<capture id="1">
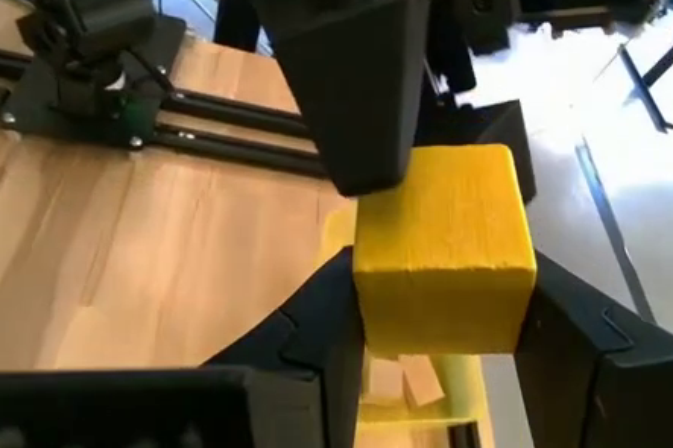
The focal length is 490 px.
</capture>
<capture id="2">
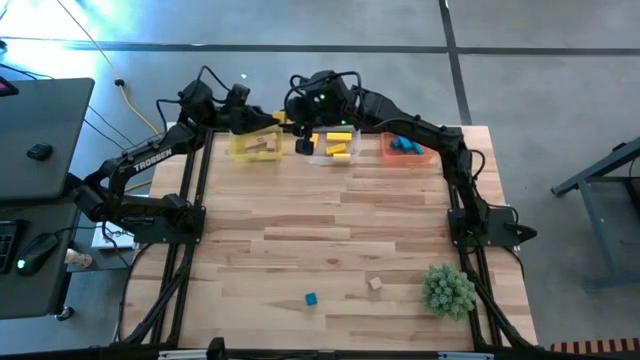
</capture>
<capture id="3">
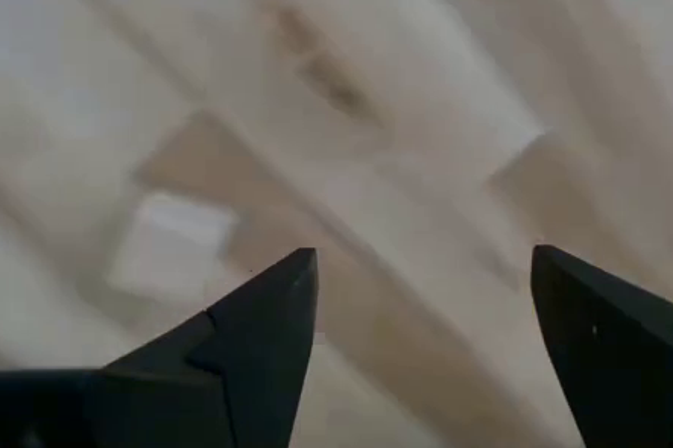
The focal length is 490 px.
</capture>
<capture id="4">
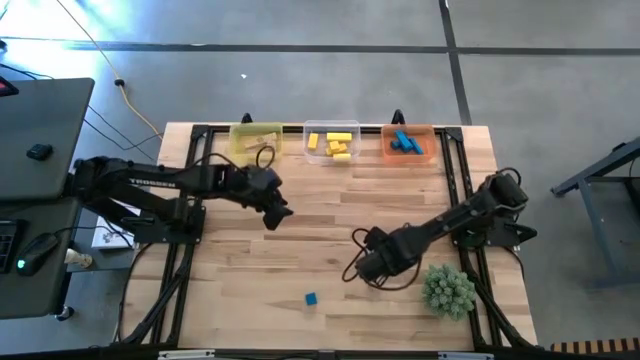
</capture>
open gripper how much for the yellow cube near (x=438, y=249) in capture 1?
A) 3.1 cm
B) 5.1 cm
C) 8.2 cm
A) 3.1 cm
